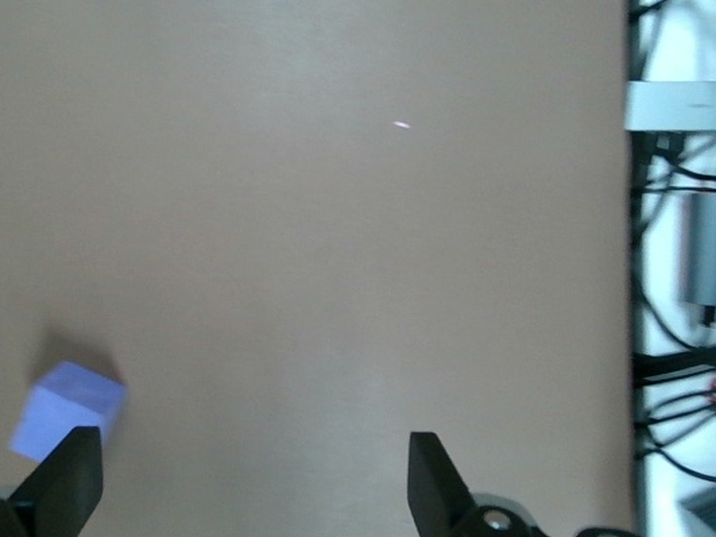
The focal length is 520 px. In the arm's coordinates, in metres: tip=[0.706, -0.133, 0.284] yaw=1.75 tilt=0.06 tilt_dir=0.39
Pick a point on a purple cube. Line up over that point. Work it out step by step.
Purple cube: at (65, 410)
Going straight down, the gripper lands at: (272, 284)
Error right in the image ≈ -0.163 m
Error up in the image ≈ -0.087 m
Image right, in the arm's axes = (cos(yaw), sin(yaw)) = (cos(1.75), sin(1.75)) = (-0.178, 0.984)
Image up, in the arm's axes = (-sin(yaw), cos(yaw)) = (-0.984, -0.178)
Move = error right * image right + error up * image up = -0.163 * (-0.178, 0.984) + (-0.087) * (-0.984, -0.178) = (0.115, -0.145) m
Goal = tip + move = (0.706, -0.133) + (0.115, -0.145) = (0.821, -0.278) m
Distance to move = sqrt(0.115^2 + (-0.145)^2) = 0.185 m
Lined up before the move (within 0.02 m)? 0.185 >= 0.02, so no
